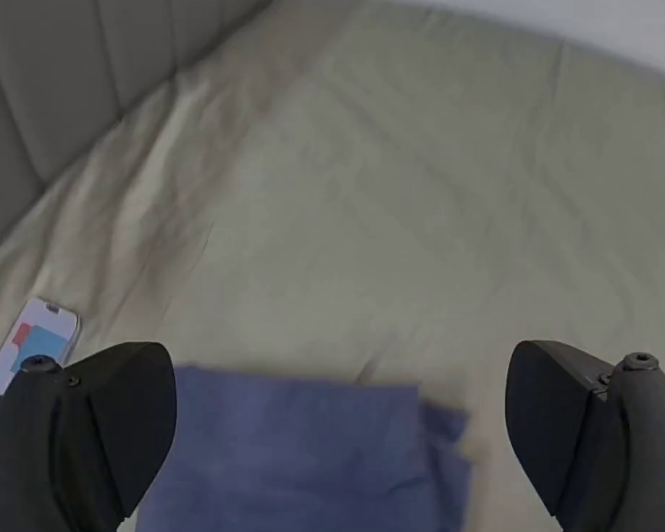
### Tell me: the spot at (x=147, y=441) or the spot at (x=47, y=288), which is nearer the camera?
the spot at (x=147, y=441)

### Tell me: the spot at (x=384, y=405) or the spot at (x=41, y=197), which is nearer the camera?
the spot at (x=384, y=405)

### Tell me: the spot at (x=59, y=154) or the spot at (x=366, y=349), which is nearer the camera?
the spot at (x=366, y=349)

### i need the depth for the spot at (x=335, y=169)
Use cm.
48.3 centimeters

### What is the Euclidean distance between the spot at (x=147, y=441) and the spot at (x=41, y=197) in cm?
48.1 centimeters

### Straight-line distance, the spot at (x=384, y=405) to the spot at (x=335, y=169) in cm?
28.8 centimeters

